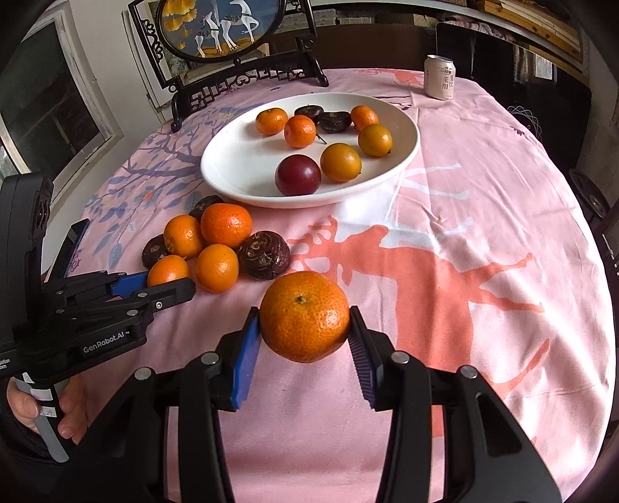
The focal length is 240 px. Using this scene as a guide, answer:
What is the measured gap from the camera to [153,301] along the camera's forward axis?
0.131 metres

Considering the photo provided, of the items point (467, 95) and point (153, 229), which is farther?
point (467, 95)

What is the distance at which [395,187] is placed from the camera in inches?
8.36

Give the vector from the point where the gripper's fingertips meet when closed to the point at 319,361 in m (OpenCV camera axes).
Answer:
(0.007, 0.032, 0.010)

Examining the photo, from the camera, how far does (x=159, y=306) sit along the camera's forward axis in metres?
0.135

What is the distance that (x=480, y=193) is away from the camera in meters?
0.189

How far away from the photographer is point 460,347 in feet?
0.399

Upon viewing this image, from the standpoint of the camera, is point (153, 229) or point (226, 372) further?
point (153, 229)

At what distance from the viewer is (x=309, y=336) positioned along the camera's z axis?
0.321ft

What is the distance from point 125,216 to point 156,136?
0.326 metres

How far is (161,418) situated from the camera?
0.171 ft

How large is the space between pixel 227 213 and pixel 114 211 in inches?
11.84

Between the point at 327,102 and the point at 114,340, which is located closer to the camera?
the point at 114,340

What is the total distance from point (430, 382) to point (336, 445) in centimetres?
8.0

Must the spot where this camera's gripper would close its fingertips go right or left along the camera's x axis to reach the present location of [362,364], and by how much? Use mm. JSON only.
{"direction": "right", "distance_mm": 21}

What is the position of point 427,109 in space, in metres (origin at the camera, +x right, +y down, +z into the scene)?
(0.191, -0.226, 0.289)

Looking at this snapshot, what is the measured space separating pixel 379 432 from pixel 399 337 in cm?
6.2

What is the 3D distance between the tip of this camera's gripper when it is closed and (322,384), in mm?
45

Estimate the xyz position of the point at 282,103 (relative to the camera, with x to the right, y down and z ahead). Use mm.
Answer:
(-37, -233, 318)

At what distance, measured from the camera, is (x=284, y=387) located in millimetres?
132

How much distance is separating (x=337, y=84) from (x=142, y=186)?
1.479 ft

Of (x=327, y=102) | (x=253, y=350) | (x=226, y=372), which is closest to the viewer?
(x=226, y=372)

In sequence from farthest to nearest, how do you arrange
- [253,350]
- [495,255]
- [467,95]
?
[467,95], [495,255], [253,350]

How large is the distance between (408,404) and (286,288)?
0.073m

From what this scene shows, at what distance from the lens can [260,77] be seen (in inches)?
18.29

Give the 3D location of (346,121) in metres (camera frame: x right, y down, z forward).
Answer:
(0.051, -0.166, 0.266)

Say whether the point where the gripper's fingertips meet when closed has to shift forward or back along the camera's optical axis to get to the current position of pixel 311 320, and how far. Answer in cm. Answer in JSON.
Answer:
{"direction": "back", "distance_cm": 3.0}
